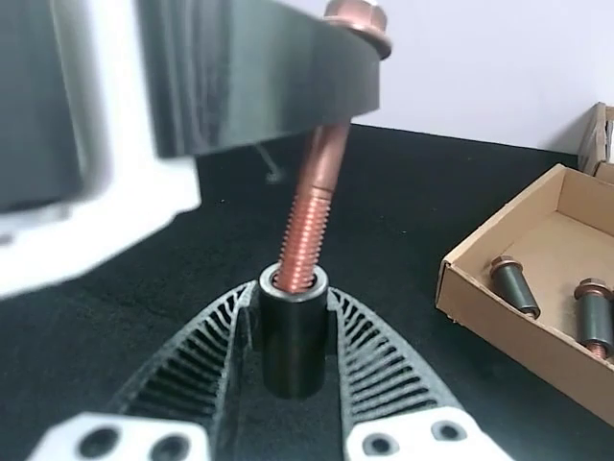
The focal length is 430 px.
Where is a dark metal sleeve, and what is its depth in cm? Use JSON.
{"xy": [293, 319], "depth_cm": 11.6}
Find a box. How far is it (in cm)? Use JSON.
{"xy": [554, 228], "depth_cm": 33.4}
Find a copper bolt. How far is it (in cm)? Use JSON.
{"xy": [303, 258], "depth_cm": 11.4}
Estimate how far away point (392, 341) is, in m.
0.104
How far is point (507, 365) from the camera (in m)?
0.257
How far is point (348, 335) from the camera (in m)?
0.108
